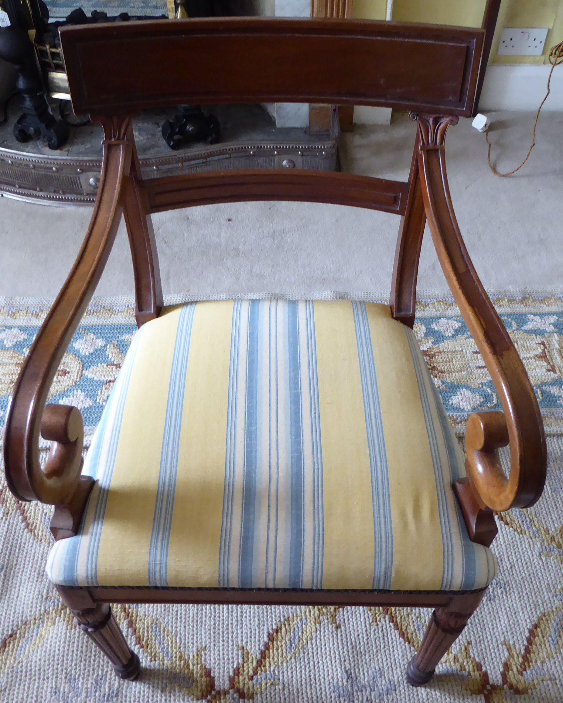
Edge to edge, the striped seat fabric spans 44.8cm.
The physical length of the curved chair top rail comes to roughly 51.4cm.
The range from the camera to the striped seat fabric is 95.5cm.
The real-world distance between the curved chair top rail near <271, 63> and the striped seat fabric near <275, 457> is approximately 49.7cm.
